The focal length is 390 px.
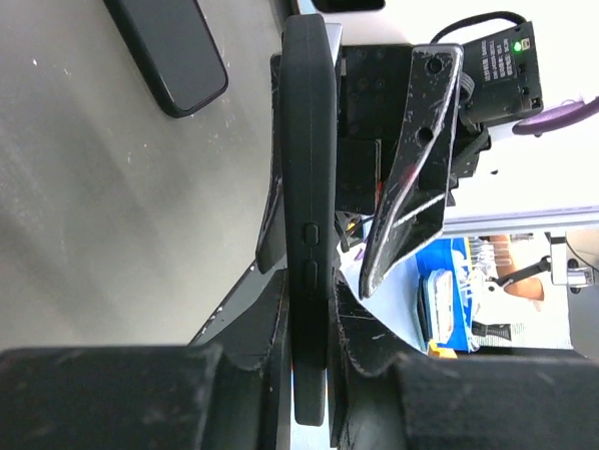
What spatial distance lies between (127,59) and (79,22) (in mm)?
32

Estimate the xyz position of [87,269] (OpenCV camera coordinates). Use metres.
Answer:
(-0.116, 0.024, 0.214)

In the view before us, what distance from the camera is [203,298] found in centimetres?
29.2

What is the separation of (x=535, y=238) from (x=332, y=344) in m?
1.437

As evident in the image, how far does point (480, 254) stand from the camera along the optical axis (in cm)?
136.3

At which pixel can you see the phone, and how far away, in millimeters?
(310, 167), 90 millimeters

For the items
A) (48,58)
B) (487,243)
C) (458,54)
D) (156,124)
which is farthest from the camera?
(487,243)

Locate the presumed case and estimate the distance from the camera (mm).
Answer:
(167, 42), 263 mm

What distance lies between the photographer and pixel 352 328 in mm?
88

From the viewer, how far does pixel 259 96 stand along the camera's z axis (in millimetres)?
382

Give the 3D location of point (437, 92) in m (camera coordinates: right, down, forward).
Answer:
(0.066, -0.063, 0.186)

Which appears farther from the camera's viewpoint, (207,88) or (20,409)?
(207,88)

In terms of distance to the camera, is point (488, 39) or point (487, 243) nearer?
point (488, 39)

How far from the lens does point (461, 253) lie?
102.1cm

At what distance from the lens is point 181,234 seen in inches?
10.94

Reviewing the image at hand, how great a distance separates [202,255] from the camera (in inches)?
11.60

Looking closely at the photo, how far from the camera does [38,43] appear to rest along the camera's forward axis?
201 millimetres

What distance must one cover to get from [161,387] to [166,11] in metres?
0.291

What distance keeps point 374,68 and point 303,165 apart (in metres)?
0.147
